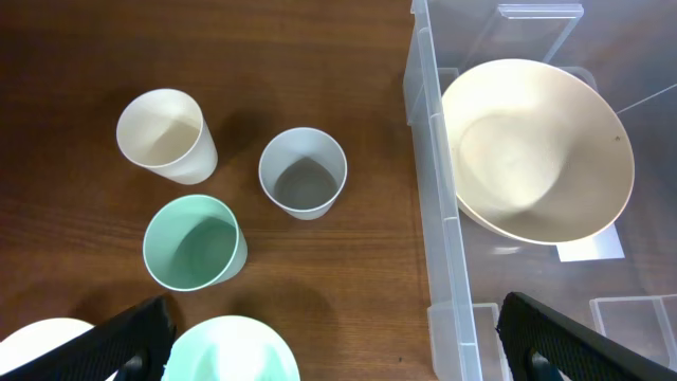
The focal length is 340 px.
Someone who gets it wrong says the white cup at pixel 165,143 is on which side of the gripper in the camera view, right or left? right
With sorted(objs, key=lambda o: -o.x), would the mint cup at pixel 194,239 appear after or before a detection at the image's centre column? after
